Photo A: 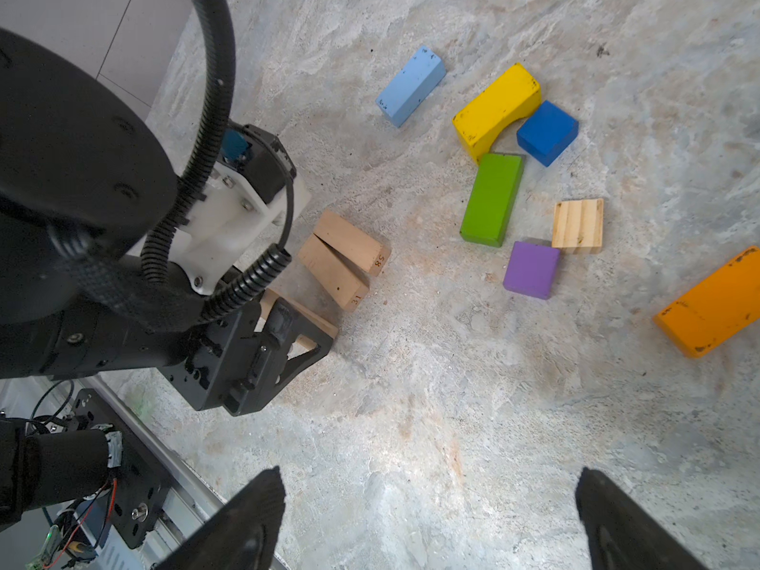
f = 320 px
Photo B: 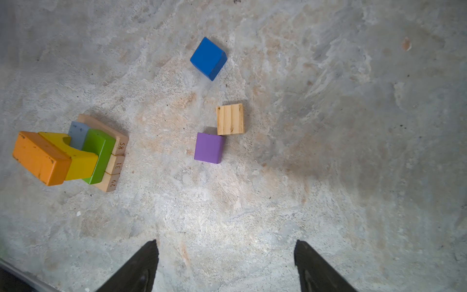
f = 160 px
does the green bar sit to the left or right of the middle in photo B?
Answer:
Left
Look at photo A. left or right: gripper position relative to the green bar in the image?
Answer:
Left
